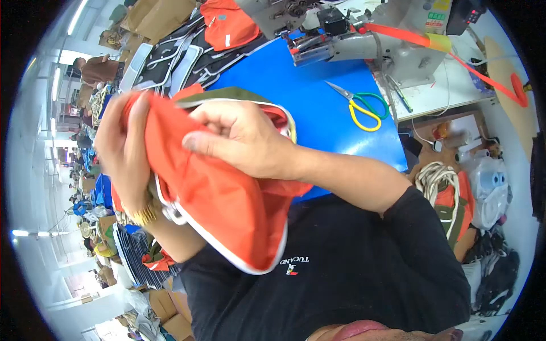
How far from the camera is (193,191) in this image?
0.579ft

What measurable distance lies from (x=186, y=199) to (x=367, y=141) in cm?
43.2

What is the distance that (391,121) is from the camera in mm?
374

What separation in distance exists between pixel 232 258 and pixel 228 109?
154 millimetres

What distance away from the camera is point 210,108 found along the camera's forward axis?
15.8 centimetres

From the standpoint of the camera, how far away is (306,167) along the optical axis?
0.206 metres

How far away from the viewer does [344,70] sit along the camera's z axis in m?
0.421

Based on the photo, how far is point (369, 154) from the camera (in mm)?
417

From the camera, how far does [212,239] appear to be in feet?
0.553

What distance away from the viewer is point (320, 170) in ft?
0.694

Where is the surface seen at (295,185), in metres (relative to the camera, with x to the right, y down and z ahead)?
(0.034, 0.015, 0.331)

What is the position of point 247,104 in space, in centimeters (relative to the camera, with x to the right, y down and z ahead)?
(-2.9, -7.2, 16.1)

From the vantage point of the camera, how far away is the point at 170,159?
0.155m

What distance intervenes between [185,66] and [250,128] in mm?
676

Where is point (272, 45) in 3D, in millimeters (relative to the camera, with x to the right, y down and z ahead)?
(-16, -474, 499)

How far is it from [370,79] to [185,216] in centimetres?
52.8
